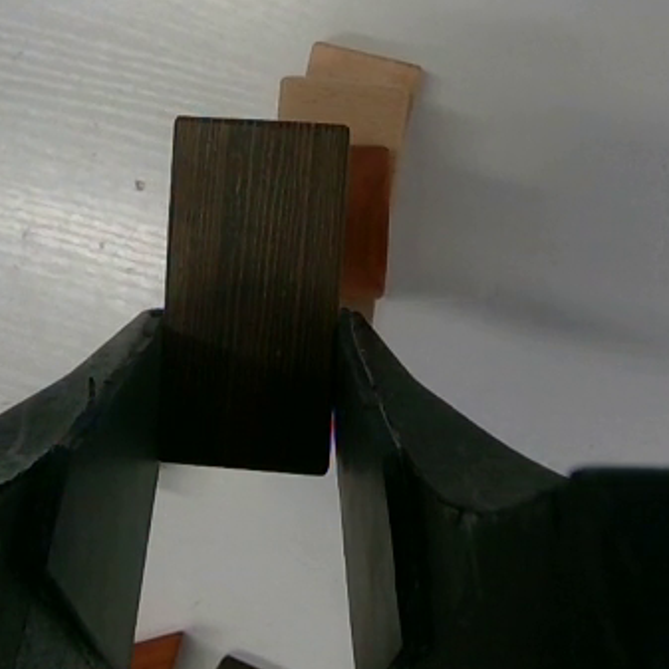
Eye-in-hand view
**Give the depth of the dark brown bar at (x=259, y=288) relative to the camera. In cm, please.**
13.2 centimeters

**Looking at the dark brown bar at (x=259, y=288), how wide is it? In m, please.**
0.030 meters

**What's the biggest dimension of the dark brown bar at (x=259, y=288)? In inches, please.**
2.3 inches

